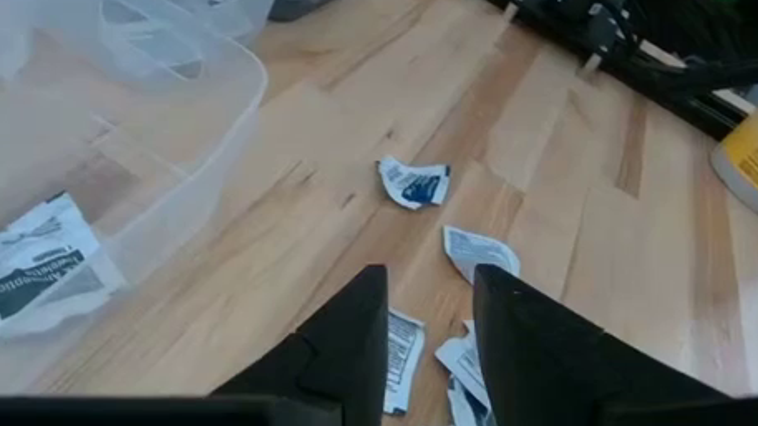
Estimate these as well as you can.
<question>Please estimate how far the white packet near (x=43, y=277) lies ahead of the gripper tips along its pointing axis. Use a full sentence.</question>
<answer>The gripper's remaining advance to be level with the white packet near (x=43, y=277) is 8.5 cm.</answer>
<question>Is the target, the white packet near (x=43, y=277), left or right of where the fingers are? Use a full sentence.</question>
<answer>To line up with the white packet near (x=43, y=277), the gripper must shift left.</answer>
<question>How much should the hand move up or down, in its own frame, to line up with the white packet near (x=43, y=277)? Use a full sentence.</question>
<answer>For the arm to point straight at the white packet near (x=43, y=277), its up/down shift in gripper coordinates is 4.3 cm down.</answer>
